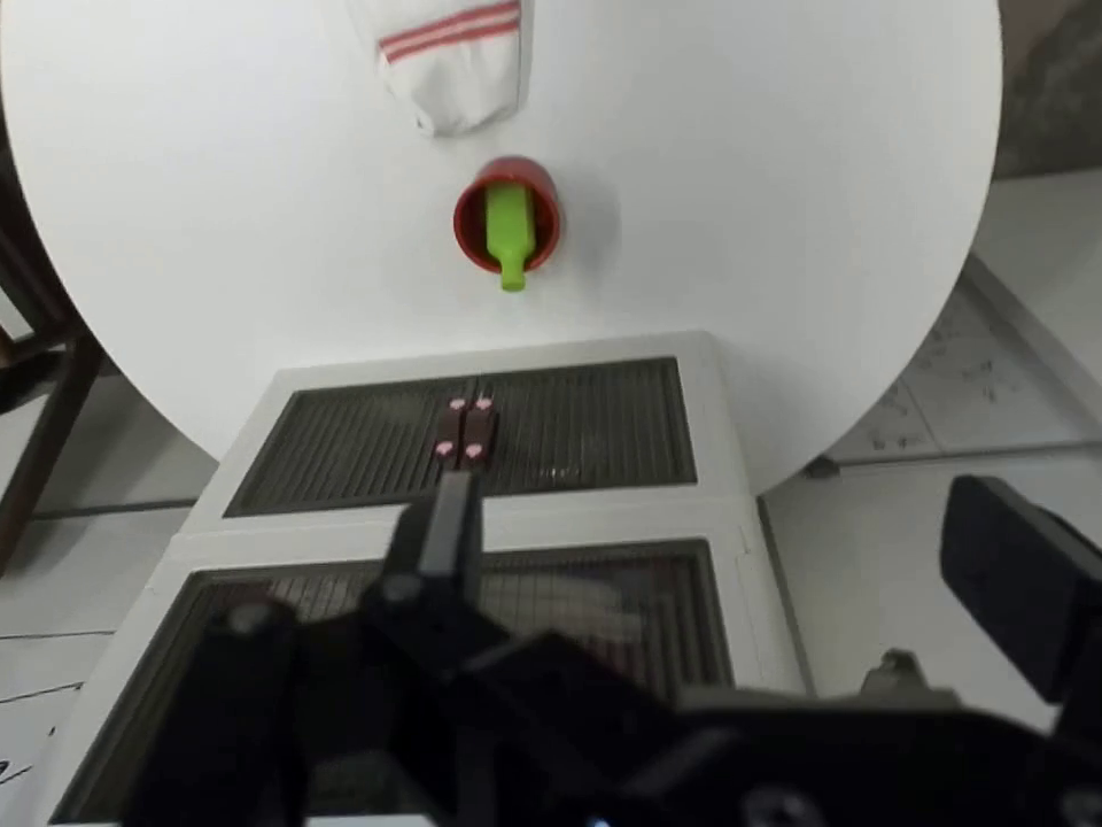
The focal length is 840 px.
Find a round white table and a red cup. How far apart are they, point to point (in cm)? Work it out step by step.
Round white table: pixel (791, 229), depth ≈ 78.0 cm
Red cup: pixel (472, 237), depth ≈ 75.6 cm
Offset in the image plane ≈ 29.4 cm
Depth offset = 78.0 − 75.6 = 2.4 cm
Total distance = √(offset in the image plane² + depth offset²) = √(29.4² + 2.4²) = 29.5 cm
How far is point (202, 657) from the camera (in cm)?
10.1
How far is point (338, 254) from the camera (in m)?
0.823
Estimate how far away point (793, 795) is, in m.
0.073
